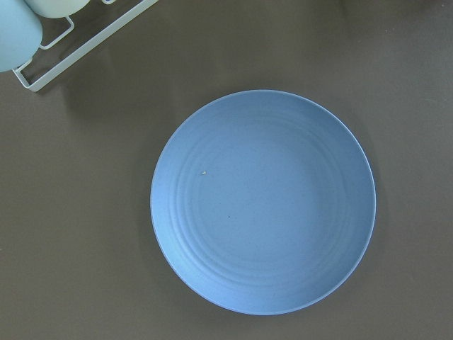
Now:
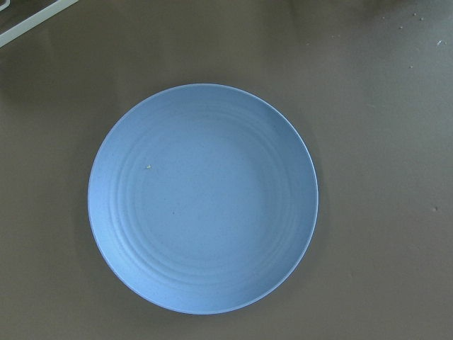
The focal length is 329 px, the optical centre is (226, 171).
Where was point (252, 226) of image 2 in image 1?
[307, 228]
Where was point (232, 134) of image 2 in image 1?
[284, 138]
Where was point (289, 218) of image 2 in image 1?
[346, 220]
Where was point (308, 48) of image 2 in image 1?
[361, 45]
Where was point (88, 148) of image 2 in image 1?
[148, 157]
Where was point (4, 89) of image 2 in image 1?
[73, 106]
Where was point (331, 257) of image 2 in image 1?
[391, 260]
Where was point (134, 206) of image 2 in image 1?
[192, 210]
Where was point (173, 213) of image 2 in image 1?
[228, 216]
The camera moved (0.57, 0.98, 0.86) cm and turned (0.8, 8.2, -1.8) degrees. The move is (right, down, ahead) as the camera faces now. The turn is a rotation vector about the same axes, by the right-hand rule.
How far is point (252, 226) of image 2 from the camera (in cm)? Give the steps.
In image 1: (307, 228)
Lens distortion: small
With the camera's turn undone = (307, 228) rotated by (-0.8, -8.2, 1.8) degrees = (257, 233)
Disparity in y = 233 - 226 = 7 px, too small to triangulate
Depth: about 34.8 cm
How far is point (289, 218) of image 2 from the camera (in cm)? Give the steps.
In image 1: (346, 220)
Lens distortion: small
With the camera's turn undone = (346, 220) rotated by (-0.8, -8.2, 1.8) degrees = (294, 226)
Disparity in y = 226 - 218 = 8 px, too small to triangulate
Depth: about 34.7 cm
